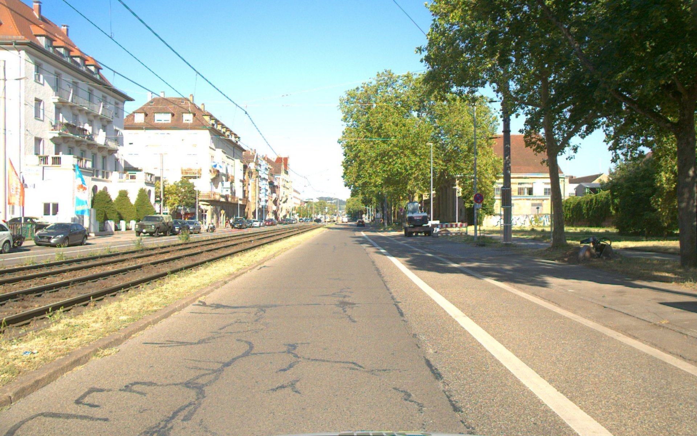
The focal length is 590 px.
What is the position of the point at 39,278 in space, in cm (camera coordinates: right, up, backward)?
(-799, -154, -1487)

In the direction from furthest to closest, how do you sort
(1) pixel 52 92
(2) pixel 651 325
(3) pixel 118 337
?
(1) pixel 52 92
(2) pixel 651 325
(3) pixel 118 337

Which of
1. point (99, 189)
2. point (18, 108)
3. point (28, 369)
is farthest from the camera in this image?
point (99, 189)

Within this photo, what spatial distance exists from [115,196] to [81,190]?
23.0 m

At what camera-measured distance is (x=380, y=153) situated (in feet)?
199

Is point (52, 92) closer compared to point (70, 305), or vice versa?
point (70, 305)

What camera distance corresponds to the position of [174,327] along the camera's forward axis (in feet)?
26.4

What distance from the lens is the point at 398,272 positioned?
55.8 ft

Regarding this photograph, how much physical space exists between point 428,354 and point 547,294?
6773 millimetres

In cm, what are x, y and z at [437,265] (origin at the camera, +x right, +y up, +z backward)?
(284, -166, -1994)

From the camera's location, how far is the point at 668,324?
878 cm

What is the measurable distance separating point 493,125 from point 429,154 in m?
13.0

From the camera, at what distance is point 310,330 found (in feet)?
26.3

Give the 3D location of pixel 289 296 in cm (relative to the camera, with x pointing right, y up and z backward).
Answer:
(-127, -153, -1151)

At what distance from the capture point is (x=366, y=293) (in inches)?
476

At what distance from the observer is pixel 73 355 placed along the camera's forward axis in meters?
6.08

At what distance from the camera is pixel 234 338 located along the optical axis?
746 cm

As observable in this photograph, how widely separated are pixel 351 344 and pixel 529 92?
2362cm

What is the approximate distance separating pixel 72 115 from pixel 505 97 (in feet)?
159

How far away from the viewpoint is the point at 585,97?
17738 millimetres

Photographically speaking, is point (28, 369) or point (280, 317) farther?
point (280, 317)

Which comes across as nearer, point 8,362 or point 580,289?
point 8,362

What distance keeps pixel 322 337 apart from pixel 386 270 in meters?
9.85
